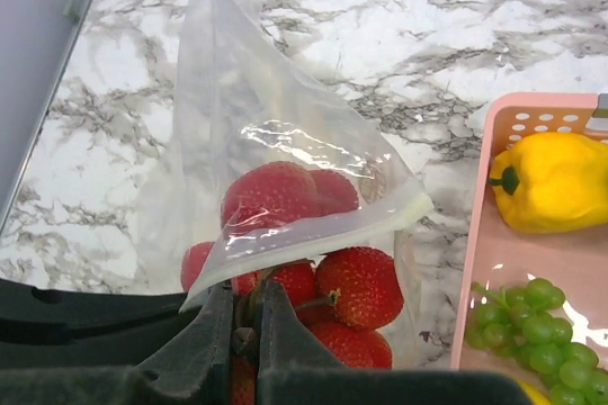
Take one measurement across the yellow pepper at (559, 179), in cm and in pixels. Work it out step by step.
Physical size: about 7.0 cm
Opposite edges: (559, 132), (559, 232)
Size in the image = 232 - 132 = 100 px
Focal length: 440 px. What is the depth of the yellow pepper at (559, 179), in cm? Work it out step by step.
Distance from the camera = focal length * physical size / size in the image = 440 * 7.0 / 100 = 30.8 cm
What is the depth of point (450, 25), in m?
0.415
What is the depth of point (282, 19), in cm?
48.2
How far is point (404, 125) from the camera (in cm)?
41.0
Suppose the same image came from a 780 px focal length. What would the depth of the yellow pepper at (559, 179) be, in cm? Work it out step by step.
Distance from the camera = focal length * physical size / size in the image = 780 * 7.0 / 100 = 54.6 cm
